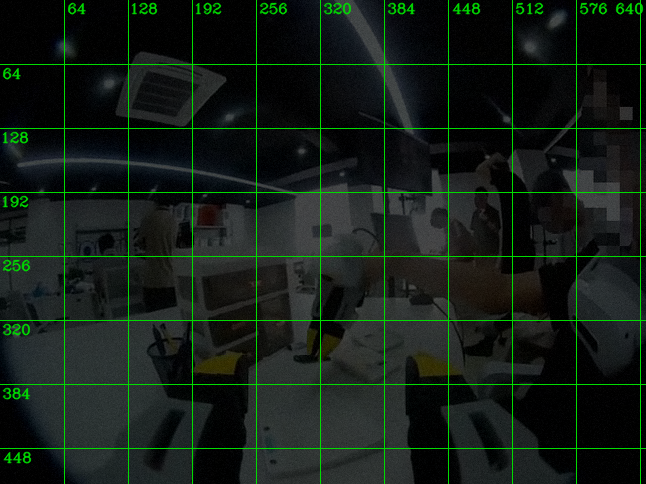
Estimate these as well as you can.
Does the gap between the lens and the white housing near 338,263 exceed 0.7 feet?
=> Yes
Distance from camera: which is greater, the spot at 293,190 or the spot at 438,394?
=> The spot at 293,190
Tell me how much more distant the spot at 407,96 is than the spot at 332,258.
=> ~5.8 feet
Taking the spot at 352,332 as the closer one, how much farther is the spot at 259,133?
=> ~7.8 feet
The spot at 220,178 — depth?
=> ~14.1 feet
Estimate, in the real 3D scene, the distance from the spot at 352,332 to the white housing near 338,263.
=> ~1.1 feet
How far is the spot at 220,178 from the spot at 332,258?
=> ~16.5 feet
